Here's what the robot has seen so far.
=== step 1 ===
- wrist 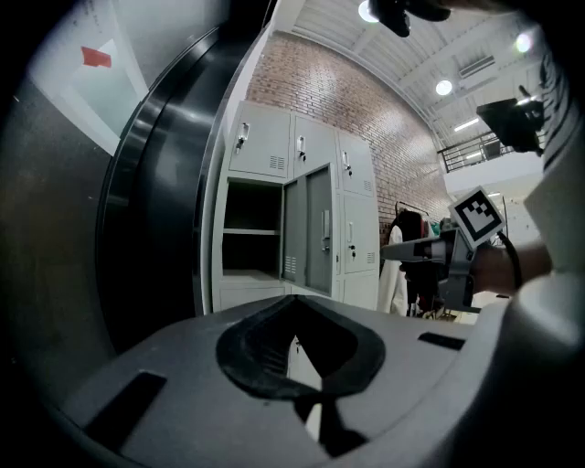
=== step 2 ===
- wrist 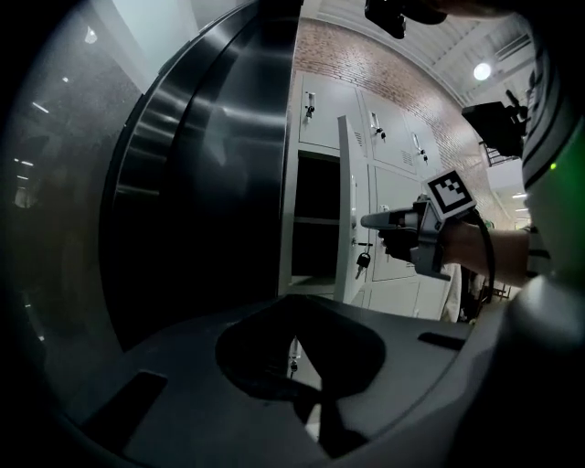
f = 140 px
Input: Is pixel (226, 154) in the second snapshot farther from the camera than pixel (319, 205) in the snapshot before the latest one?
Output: No
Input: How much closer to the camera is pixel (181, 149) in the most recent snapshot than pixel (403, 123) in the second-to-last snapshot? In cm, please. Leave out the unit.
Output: 207.3
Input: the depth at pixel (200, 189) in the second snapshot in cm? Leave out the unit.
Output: 19.5
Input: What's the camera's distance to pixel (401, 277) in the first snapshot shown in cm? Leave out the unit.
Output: 99.0
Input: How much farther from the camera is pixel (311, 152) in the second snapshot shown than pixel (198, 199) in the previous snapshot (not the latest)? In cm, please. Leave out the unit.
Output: 7.8
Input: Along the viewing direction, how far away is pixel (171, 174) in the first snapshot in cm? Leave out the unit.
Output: 29.1
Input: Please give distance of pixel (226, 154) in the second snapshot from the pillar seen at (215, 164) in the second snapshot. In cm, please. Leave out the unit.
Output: 2.5
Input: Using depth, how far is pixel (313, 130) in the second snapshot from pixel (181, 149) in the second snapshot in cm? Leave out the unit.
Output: 39.7
